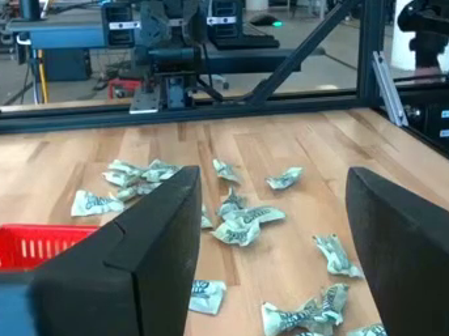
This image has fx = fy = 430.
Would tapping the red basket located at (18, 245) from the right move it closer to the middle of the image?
No

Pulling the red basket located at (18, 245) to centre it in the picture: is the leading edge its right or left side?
Right

